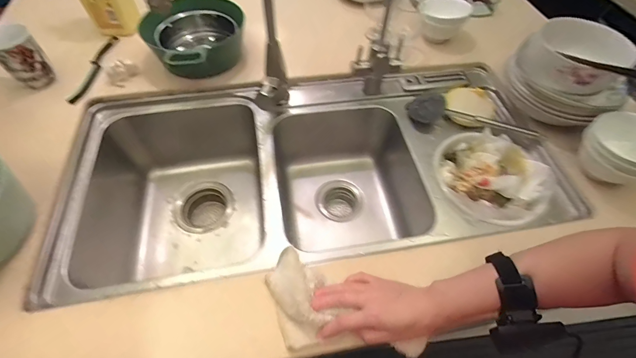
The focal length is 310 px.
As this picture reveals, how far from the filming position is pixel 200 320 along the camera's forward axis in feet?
1.393

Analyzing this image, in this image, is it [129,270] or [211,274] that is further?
[129,270]

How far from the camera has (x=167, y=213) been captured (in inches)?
30.28

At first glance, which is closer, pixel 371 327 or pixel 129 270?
pixel 371 327

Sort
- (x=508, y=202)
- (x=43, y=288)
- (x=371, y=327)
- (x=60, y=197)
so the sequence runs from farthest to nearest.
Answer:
(x=508, y=202) → (x=60, y=197) → (x=43, y=288) → (x=371, y=327)

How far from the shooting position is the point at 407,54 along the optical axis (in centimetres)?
85.1

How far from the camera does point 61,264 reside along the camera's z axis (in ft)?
1.602

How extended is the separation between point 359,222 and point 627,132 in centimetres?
53.0

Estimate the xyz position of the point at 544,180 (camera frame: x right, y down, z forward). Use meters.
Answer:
(0.443, 0.003, 0.612)

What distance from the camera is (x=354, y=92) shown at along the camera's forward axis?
2.491 feet

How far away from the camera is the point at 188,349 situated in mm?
405

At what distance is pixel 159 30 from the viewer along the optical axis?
66.3cm

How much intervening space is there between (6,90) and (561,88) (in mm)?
1141

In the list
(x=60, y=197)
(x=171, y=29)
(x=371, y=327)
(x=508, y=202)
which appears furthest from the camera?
(x=171, y=29)

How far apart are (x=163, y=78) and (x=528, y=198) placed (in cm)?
77.9

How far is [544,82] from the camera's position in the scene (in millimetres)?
596

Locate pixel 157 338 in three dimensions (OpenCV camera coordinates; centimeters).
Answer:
(-21.4, 21.2, 41.4)

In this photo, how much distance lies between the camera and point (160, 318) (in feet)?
1.406

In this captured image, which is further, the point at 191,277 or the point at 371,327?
the point at 191,277

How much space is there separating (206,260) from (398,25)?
0.707 metres

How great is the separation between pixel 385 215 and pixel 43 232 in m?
0.650

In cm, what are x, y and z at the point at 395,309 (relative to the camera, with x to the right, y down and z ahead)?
(9.5, 16.1, 38.5)

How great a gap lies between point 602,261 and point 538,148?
16.26 inches
